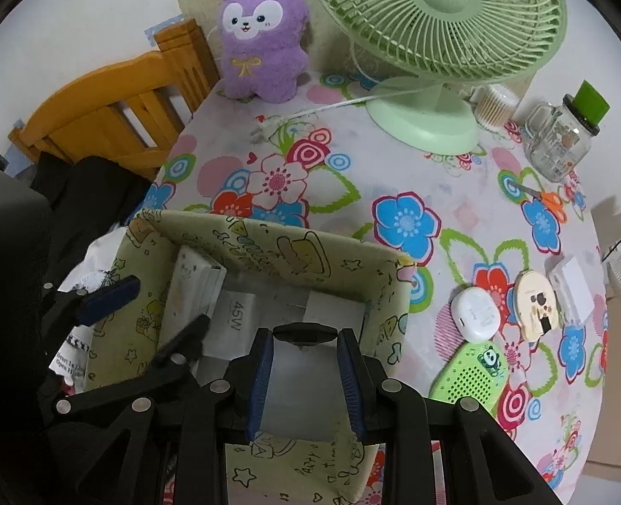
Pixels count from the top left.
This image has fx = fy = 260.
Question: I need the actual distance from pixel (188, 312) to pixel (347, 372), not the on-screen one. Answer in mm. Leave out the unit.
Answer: 127

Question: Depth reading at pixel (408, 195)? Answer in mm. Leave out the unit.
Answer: 267

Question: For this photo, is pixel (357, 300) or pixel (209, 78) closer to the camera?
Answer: pixel (357, 300)

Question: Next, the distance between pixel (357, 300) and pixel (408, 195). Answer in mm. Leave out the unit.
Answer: 139

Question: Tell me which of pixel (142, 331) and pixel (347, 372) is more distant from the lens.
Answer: pixel (142, 331)

